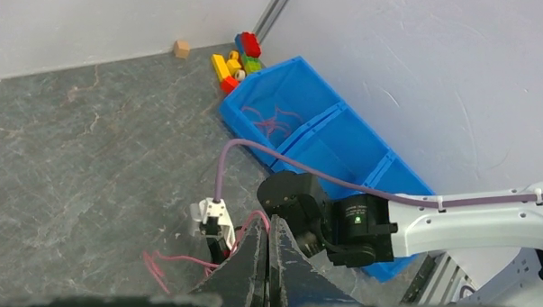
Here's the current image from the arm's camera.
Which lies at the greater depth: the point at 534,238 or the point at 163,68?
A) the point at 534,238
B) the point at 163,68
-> B)
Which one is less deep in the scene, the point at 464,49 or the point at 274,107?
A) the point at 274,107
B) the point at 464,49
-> B)
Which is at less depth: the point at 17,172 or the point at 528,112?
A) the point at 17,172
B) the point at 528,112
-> A)
